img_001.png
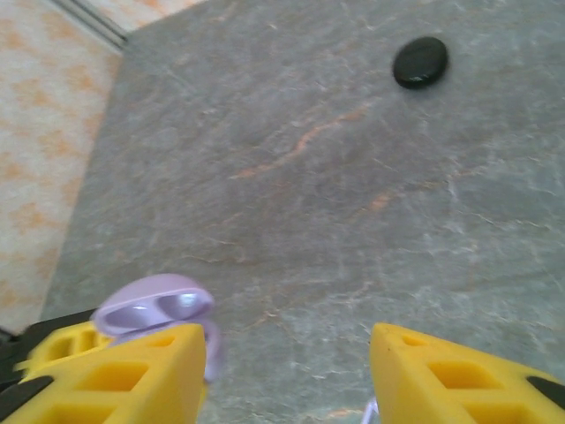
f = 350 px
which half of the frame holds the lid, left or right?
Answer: left
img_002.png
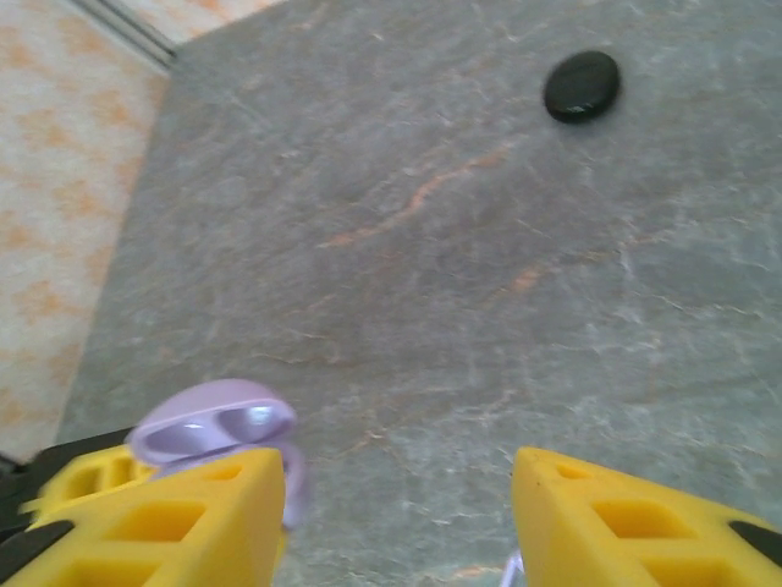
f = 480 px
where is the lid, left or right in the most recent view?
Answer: left
